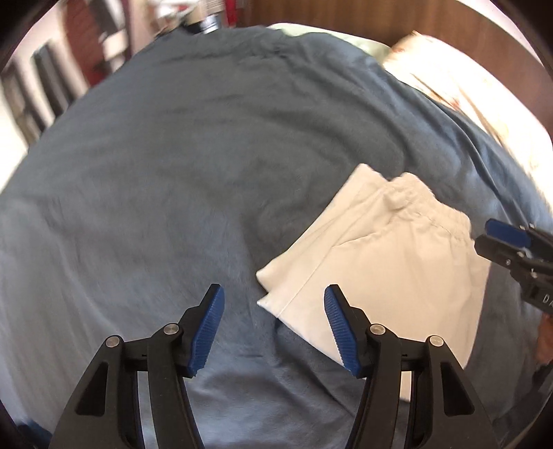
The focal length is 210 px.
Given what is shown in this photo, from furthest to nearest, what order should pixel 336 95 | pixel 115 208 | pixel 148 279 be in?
pixel 336 95 → pixel 115 208 → pixel 148 279

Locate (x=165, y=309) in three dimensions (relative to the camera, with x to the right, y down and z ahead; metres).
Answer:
(-0.089, 0.061, 0.150)

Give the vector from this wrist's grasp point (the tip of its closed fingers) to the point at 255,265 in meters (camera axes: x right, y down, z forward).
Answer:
(-0.015, -0.010, 0.038)

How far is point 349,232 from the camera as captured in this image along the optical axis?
0.16 m

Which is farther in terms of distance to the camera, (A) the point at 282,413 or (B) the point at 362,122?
(B) the point at 362,122

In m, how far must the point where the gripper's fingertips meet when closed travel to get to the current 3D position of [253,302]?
0.03

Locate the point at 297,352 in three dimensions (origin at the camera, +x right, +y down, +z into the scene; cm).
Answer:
(1.6, 8.6, 13.8)

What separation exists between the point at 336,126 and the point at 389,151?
78 millimetres

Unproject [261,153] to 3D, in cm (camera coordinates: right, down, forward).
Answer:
(-1.6, -9.4, 23.2)

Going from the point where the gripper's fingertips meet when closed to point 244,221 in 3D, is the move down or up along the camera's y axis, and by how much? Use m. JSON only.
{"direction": "up", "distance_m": 0.047}

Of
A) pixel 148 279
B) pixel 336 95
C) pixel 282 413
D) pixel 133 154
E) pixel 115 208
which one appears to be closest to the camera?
pixel 282 413

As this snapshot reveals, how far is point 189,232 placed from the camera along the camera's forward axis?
18.3cm

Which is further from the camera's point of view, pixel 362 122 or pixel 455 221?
pixel 362 122

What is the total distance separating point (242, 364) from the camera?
0.13m

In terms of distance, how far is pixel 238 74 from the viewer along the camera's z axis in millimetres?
355

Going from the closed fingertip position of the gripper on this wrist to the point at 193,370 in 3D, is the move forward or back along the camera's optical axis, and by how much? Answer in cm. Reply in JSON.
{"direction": "back", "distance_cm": 7.2}

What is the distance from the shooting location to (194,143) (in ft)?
0.80

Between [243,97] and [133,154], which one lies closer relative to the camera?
[133,154]

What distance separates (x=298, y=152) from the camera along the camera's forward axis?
0.767 ft

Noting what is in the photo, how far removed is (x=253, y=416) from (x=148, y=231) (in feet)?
0.62

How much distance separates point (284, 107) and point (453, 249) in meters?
0.29

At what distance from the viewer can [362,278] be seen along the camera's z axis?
0.14m

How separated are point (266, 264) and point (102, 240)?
18.5 cm

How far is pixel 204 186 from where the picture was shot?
0.21m

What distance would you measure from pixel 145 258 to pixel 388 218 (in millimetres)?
224

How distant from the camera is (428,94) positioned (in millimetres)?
310

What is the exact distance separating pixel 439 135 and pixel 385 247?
305 millimetres
